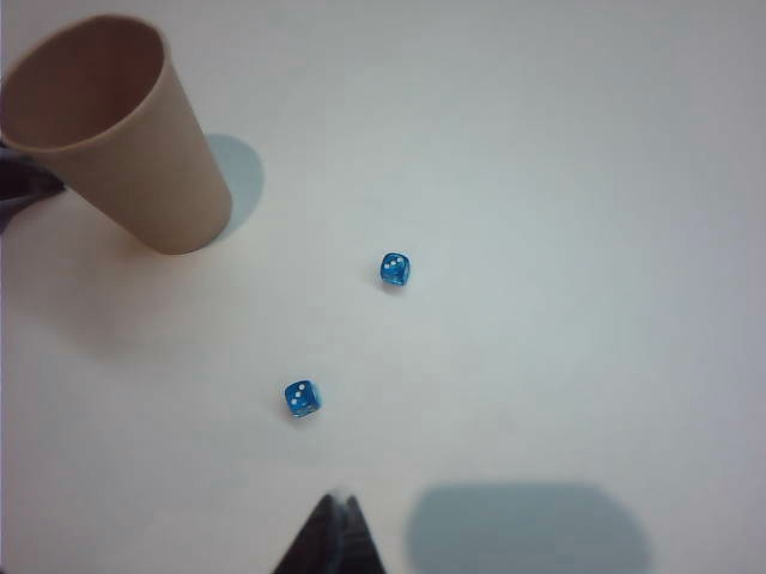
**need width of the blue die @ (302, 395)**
The blue die @ (302, 395): about 13 mm.

